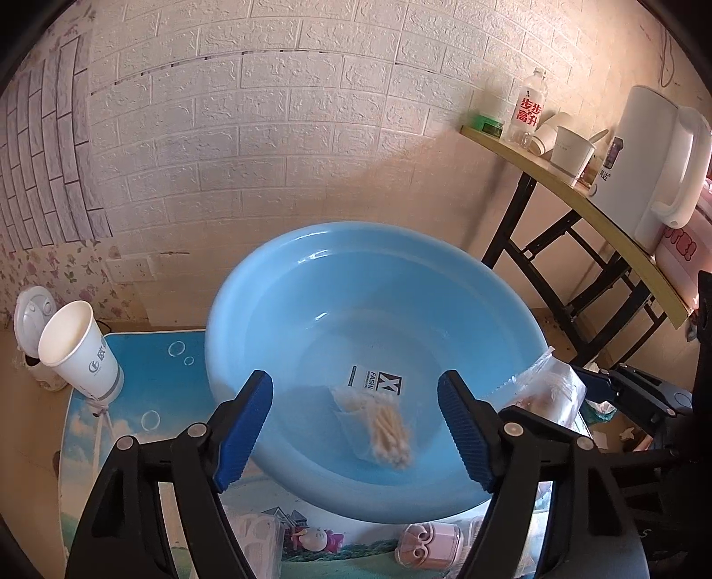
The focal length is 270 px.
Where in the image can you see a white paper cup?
(80,352)

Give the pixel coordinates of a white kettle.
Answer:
(653, 161)

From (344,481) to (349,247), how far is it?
212mm

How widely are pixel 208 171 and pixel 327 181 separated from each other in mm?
276

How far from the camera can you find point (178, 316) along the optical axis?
0.776 m

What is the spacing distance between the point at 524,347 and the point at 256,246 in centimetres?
64.0

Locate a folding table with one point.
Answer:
[592, 214]

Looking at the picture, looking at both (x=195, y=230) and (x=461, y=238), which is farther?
(x=461, y=238)

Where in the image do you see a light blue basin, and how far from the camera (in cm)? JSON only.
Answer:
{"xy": [311, 275], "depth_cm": 25.7}

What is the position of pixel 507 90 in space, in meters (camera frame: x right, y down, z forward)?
(0.371, -0.516, 0.439)

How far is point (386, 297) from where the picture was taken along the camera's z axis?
297 mm

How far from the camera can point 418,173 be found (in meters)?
0.598

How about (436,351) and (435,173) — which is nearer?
(436,351)

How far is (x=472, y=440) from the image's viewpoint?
0.076m

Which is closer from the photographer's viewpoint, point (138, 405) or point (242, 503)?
point (242, 503)

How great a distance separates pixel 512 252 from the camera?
1.979ft

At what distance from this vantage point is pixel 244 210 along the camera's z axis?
0.586 meters

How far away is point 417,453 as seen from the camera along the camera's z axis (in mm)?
198

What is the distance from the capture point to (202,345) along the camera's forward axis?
0.248m

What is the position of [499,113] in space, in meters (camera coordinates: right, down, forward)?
(0.358, -0.467, 0.487)

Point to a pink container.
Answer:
(432,543)

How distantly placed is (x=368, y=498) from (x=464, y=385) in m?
0.066
